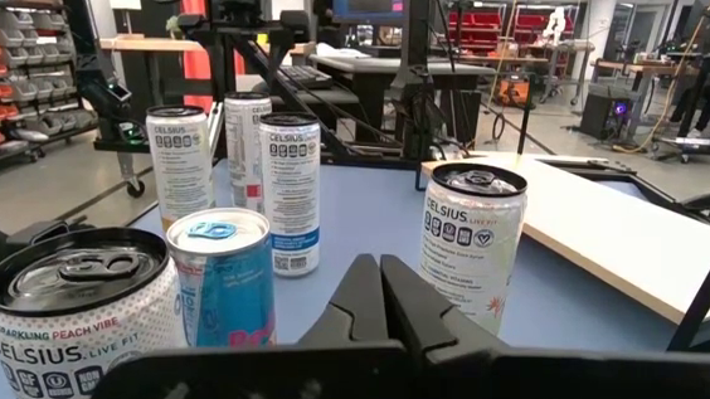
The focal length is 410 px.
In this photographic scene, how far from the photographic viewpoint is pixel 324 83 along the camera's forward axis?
57.24 inches

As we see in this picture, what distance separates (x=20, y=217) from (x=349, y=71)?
205.3cm

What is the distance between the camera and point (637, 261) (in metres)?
0.41

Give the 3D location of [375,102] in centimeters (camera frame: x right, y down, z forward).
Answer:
(6.5, -30.9, 131.5)

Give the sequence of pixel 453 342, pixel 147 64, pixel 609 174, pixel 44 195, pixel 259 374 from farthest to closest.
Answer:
pixel 147 64
pixel 44 195
pixel 609 174
pixel 453 342
pixel 259 374

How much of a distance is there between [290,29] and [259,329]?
1.574 ft

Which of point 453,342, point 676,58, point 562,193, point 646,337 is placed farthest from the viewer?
point 676,58

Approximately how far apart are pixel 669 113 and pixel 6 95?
20.528ft

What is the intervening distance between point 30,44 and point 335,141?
13.068ft

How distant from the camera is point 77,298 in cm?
12.6

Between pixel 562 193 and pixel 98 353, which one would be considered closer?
pixel 98 353

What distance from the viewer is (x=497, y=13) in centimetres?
409.0

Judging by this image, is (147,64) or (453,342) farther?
(147,64)

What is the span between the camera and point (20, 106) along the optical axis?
3.61m

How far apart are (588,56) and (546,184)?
4459 millimetres

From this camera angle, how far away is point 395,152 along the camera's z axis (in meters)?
0.90

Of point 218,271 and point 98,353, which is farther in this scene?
point 218,271

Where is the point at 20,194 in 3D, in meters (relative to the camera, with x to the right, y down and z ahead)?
(-2.062, -0.031, 2.446)

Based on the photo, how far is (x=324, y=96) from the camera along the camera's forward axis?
1.34 m

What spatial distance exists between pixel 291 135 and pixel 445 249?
177mm

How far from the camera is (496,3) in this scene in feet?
13.31

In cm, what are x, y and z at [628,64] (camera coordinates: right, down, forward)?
(264.5, -130.3, 402.0)

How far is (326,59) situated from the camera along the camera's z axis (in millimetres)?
1575
